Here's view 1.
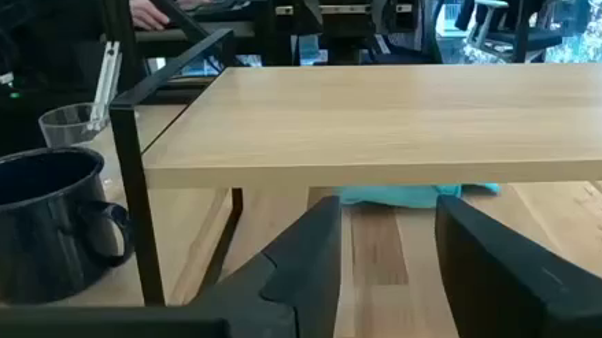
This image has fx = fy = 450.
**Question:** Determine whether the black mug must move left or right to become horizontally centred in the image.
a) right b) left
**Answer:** a)

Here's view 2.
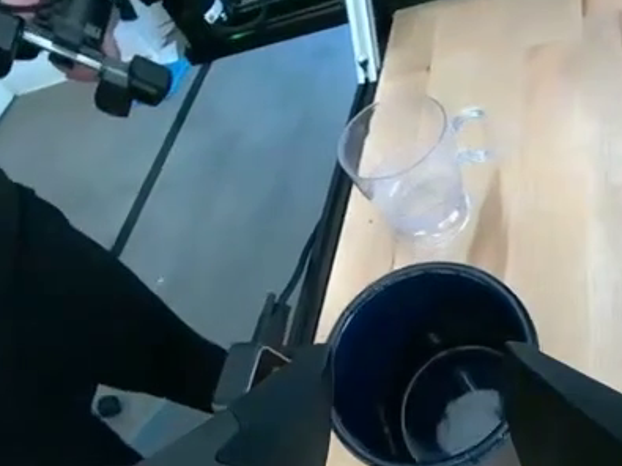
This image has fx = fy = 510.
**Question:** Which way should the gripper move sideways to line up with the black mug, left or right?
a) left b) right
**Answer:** b)

